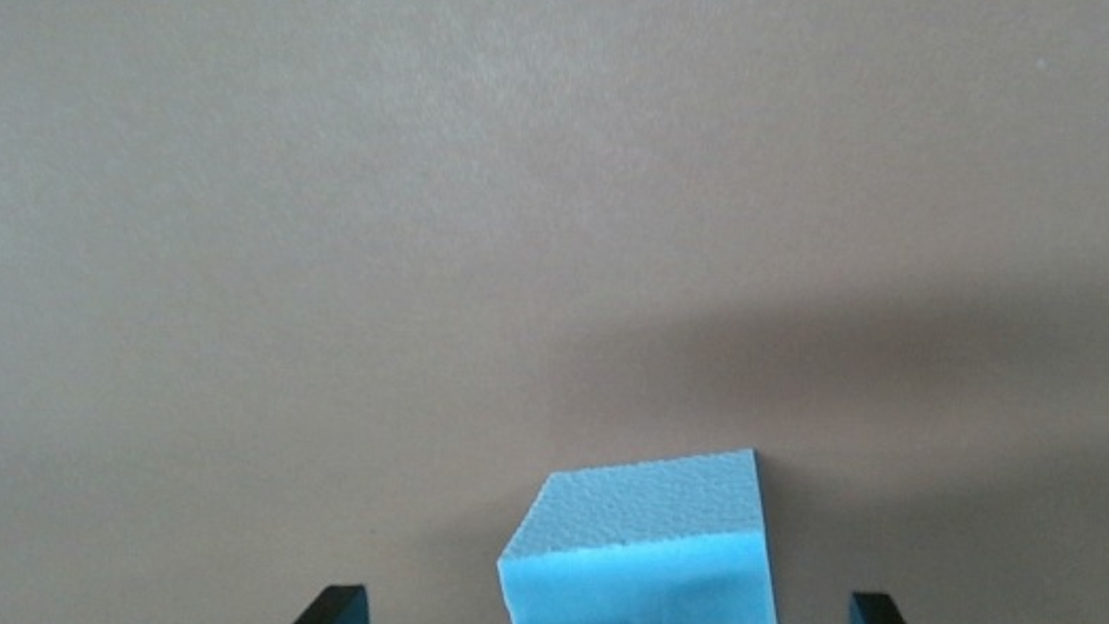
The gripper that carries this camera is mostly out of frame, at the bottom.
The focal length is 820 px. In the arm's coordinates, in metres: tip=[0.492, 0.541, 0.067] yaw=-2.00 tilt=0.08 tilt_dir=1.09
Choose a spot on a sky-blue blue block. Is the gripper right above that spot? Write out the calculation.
Sky-blue blue block: at (633, 566)
Going straight down, the gripper lands at: (619, 595)
Offset right in the picture ≈ 0.004 m
Offset up in the picture ≈ 0.006 m
Picture right, in the arm's axes = (cos(yaw), sin(yaw)) = (cos(-2.00), sin(-2.00)) = (-0.416, -0.909)
Picture up, in the arm's axes = (-sin(yaw), cos(yaw)) = (0.909, -0.416)
Move = offset right * picture right + offset up * picture up = 0.004 * (-0.416, -0.909) + 0.006 * (0.909, -0.416) = (0.004, -0.006) m
New position = tip + move = (0.492, 0.541) + (0.004, -0.006) = (0.496, 0.535) m
Distance to move = sqrt(0.004^2 + (-0.006)^2) = 0.007 m
Lined up (within 0.02 m)? 0.007 < 0.02, so yes
